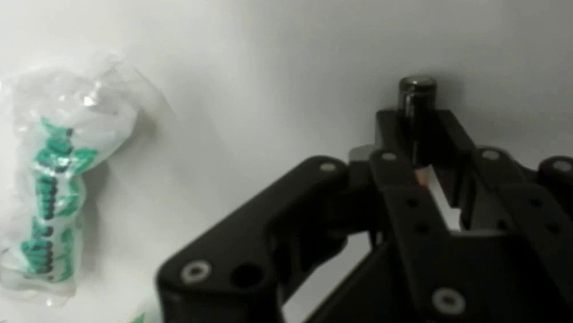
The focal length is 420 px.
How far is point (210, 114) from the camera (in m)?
0.16
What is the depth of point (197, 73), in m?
0.15
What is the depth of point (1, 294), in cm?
15.0
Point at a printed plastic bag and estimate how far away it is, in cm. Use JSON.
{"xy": [72, 110], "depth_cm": 13.6}
